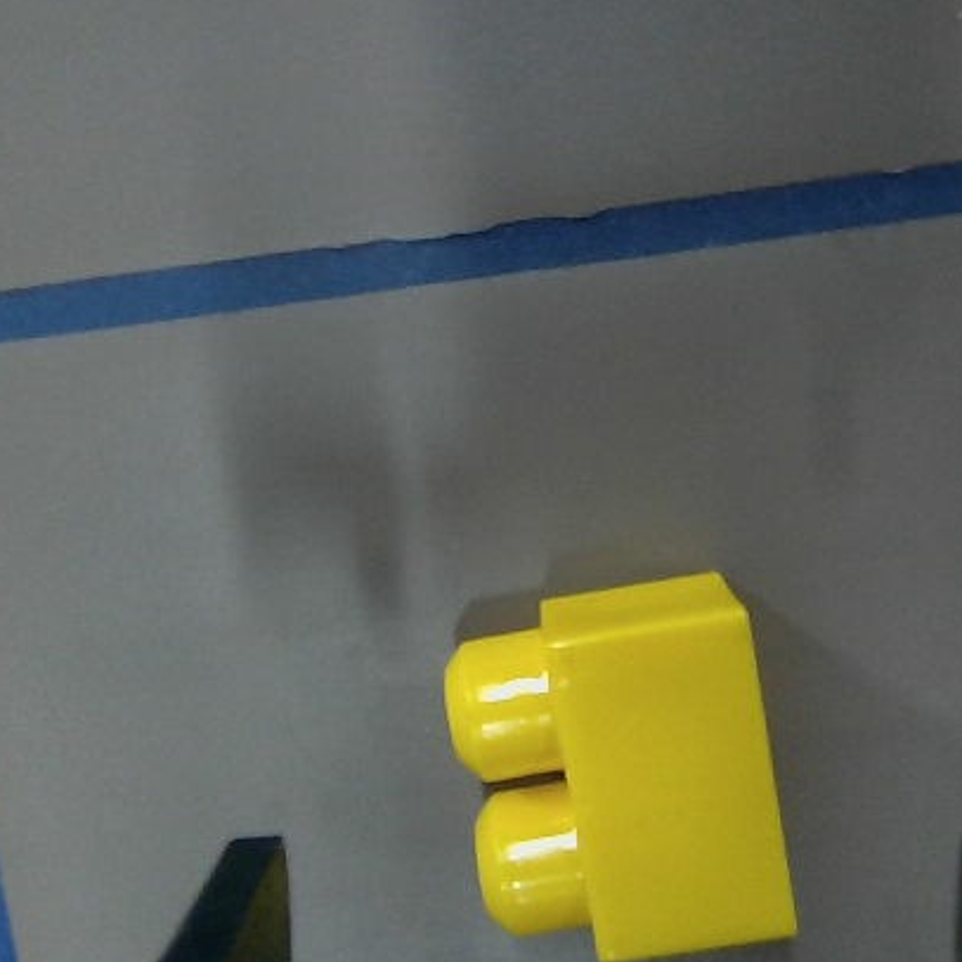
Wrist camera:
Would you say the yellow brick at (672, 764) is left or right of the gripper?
For the yellow brick at (672, 764), it's right.
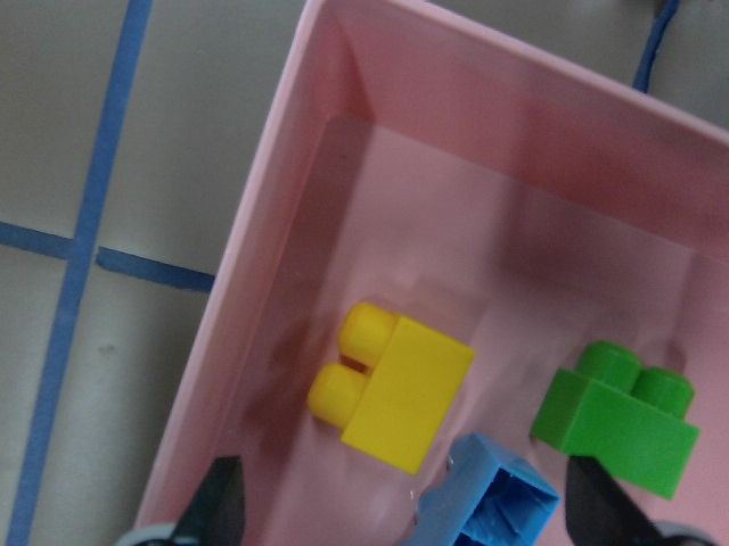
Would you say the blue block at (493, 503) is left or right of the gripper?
For the blue block at (493, 503), it's right.
